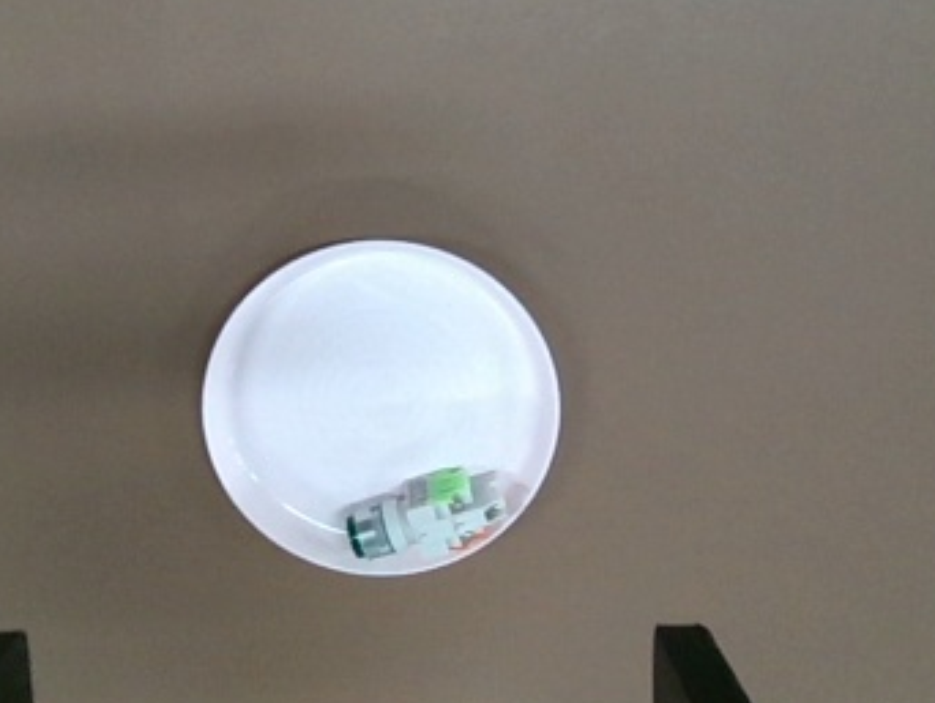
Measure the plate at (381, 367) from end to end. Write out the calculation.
Physical size ≈ 18.5 cm
Edge pixels: (203, 408), (559, 408)
Apparent size = 559 - 203 = 356 px
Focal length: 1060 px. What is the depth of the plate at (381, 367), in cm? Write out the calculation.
Distance from the camera = focal length · physical size / apparent size = 1060 · 18.5 / 356 = 55.1 cm
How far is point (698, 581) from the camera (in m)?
0.589
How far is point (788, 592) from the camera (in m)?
0.590
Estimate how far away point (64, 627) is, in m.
0.595
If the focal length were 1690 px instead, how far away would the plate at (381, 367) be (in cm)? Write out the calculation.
Distance from the camera = focal length · physical size / apparent size = 1690 · 18.5 / 356 = 87.8 cm
